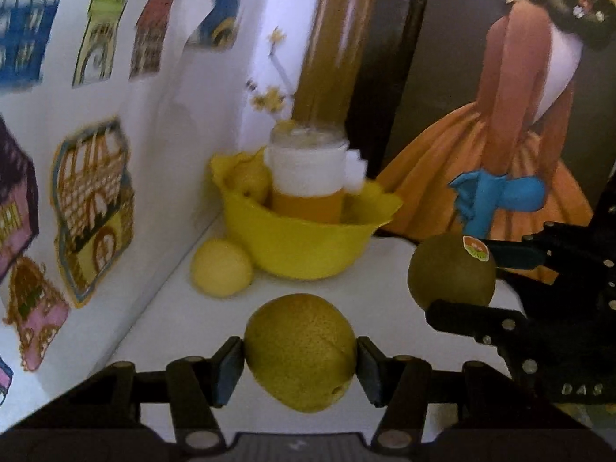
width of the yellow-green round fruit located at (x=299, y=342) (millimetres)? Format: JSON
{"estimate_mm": 56}

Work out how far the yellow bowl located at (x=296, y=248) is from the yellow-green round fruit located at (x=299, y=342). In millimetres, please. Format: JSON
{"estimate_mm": 190}

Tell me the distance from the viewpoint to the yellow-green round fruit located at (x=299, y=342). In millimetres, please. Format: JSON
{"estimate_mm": 138}

